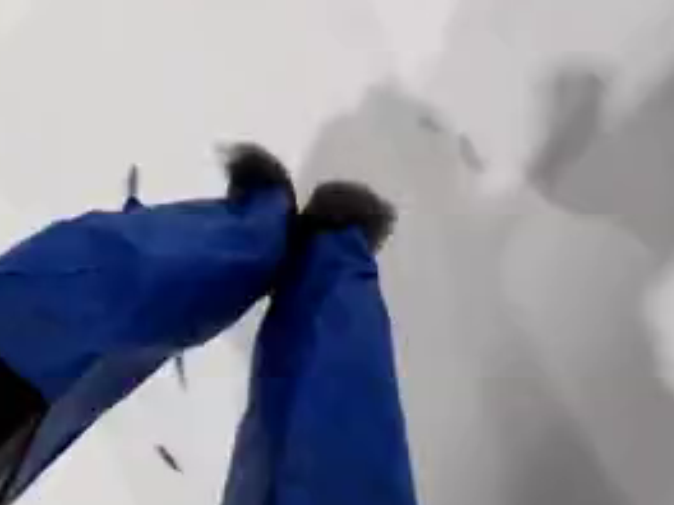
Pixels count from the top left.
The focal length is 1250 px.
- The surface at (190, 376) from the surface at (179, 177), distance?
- 1.4in
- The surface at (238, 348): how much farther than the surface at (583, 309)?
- 1.3in
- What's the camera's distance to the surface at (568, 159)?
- 7.3in
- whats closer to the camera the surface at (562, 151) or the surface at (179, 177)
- the surface at (562, 151)
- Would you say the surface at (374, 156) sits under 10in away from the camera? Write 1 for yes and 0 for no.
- 1
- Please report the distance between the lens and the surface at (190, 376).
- 8.9in
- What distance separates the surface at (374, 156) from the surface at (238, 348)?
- 1.7in
